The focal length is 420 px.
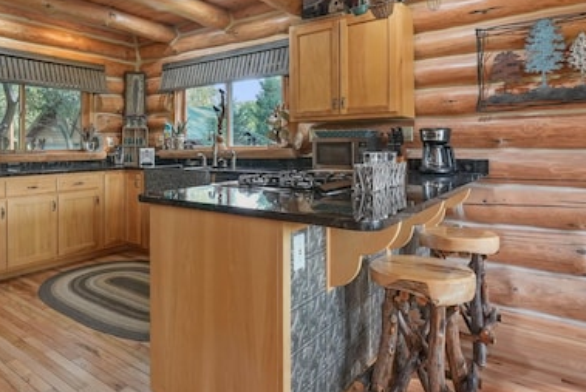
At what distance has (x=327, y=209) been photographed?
150 cm

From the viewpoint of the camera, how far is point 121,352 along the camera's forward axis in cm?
257

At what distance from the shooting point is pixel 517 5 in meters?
3.07

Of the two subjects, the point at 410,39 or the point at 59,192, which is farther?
the point at 59,192

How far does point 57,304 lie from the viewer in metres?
3.17

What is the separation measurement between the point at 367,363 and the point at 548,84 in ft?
7.07

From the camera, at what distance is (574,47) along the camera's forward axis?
2930 millimetres

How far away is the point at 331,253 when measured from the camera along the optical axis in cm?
177

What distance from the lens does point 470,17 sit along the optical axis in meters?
3.22

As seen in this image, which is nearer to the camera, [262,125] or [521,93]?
[521,93]

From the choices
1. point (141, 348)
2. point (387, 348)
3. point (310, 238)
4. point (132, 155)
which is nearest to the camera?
point (310, 238)

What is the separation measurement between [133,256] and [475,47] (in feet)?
12.5

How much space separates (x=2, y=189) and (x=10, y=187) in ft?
0.24

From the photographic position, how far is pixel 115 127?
16.9 feet

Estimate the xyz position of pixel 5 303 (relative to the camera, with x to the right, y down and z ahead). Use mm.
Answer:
(-2323, 876, 3138)

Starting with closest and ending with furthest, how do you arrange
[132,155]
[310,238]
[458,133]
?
[310,238] → [458,133] → [132,155]

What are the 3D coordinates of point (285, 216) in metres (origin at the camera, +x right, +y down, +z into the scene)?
(-0.04, 0.06, 1.40)

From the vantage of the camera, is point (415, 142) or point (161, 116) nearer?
point (415, 142)

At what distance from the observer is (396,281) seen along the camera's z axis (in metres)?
1.94

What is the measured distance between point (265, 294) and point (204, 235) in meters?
0.34

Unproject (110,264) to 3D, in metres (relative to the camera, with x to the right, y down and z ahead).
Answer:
(-1.93, 0.72, 4.24)

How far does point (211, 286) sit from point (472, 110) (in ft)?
8.07

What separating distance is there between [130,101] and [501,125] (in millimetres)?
4094
